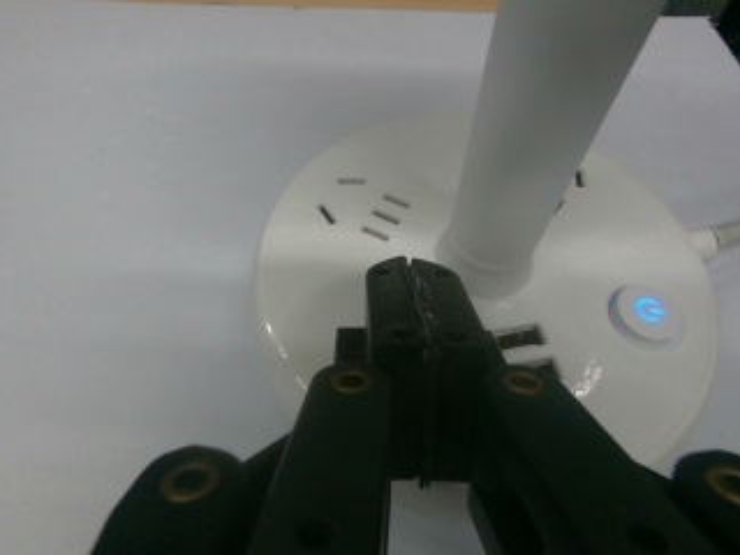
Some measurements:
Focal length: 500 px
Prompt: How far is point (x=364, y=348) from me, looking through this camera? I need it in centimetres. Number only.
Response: 8.9

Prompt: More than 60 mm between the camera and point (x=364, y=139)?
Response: Yes.

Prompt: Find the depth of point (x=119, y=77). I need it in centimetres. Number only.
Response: 21.3

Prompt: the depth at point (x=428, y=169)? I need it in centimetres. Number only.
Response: 14.6

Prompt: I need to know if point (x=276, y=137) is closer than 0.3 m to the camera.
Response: Yes.

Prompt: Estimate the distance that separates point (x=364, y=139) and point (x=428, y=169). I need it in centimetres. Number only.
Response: 2.3

